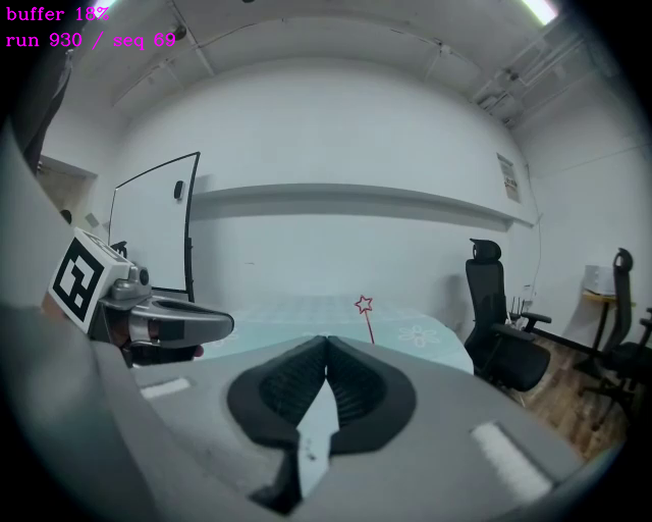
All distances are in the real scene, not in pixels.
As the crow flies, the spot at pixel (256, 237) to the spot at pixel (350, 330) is 86.5 centimeters.
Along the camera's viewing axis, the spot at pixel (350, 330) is 56.6 centimeters out.
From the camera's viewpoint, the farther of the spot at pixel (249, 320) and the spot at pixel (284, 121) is the spot at pixel (284, 121).
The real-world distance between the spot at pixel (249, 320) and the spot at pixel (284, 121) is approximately 128.4 centimeters.
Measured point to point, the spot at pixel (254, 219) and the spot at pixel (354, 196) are 73.3 centimeters apart.
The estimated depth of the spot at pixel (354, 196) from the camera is 105.5 centimeters.
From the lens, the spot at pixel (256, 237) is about 102.1 centimeters away.
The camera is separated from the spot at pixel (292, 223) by 103.4 centimeters.
